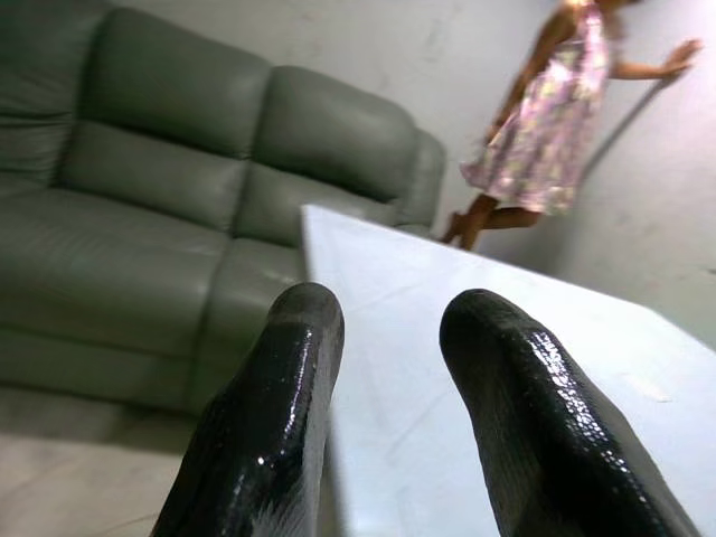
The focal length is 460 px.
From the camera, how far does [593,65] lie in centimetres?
113.5

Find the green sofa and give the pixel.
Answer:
(134, 201)

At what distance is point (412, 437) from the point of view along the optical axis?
11.00 inches

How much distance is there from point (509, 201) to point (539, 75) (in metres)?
0.317

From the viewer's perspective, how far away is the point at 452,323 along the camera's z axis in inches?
3.98

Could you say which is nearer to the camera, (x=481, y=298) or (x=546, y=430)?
(x=546, y=430)

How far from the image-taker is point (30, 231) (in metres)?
0.900

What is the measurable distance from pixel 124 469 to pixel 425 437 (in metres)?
0.906

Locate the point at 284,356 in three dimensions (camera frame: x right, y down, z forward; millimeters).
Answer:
(-12, 14, 70)

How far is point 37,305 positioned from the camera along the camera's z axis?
877mm

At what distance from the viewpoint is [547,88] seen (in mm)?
1118

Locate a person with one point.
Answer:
(547, 122)

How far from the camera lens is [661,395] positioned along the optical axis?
1.681ft

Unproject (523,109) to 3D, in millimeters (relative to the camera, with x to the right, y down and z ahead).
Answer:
(394, -383, 1127)

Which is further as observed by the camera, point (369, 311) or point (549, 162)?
point (549, 162)

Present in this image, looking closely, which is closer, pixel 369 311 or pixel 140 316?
pixel 369 311

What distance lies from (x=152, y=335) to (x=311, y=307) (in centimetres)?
94.8

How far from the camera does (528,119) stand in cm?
112.5

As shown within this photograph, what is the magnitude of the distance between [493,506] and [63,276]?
39.24 inches
